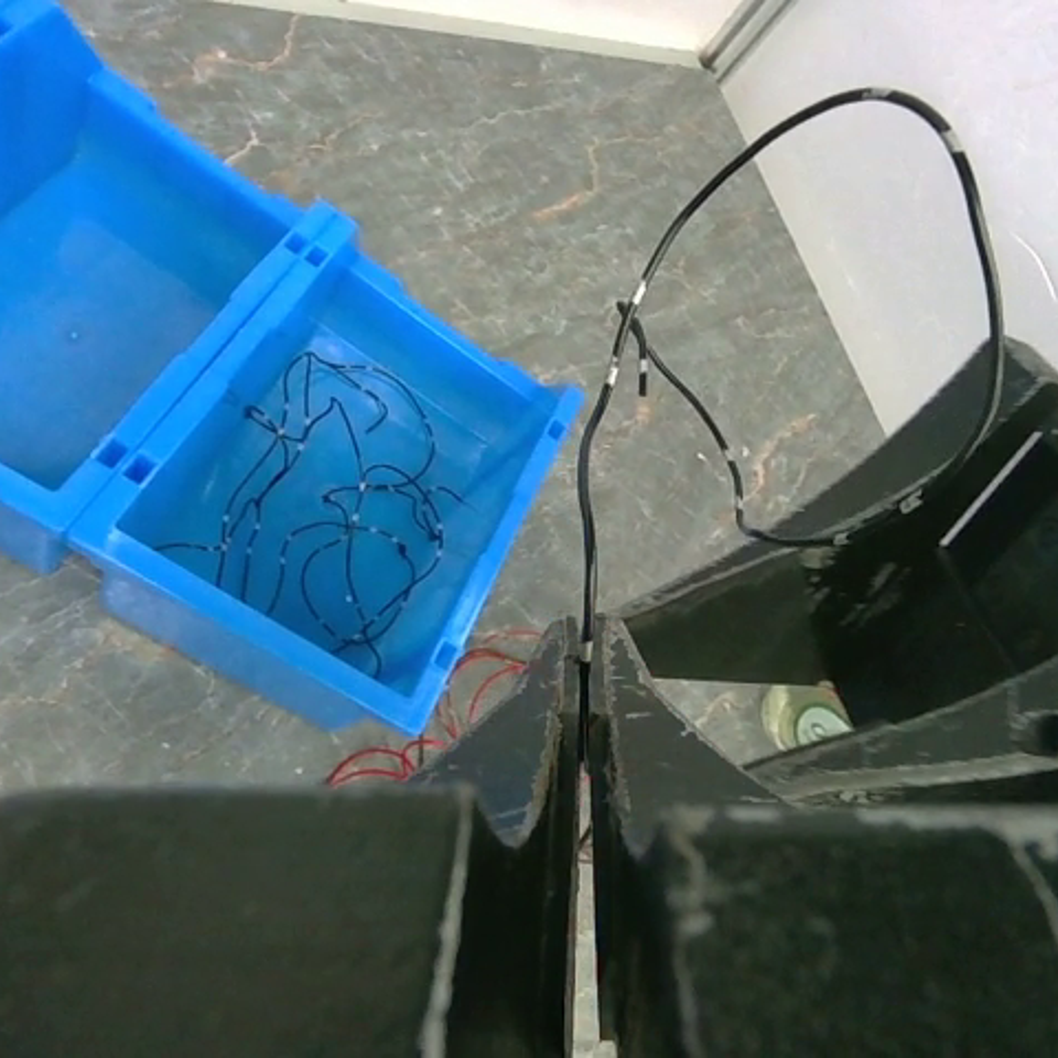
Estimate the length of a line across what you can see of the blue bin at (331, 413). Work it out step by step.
Real size ~ 22.1 cm
Opposite edges: (52, 567), (258, 190)
Size in pixels = sqrt((258 - 52)**2 + (567 - 190)**2) = 430 px
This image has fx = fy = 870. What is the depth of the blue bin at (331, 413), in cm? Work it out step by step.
Depth = focal length * real size / size in pixels = 870 * 22.1 / 430 = 44.7 cm
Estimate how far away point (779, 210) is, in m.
0.830
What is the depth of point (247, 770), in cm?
41.5
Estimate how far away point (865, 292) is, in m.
0.817
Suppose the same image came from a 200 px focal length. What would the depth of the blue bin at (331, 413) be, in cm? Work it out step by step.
Depth = focal length * real size / size in pixels = 200 * 22.1 / 430 = 10.3 cm
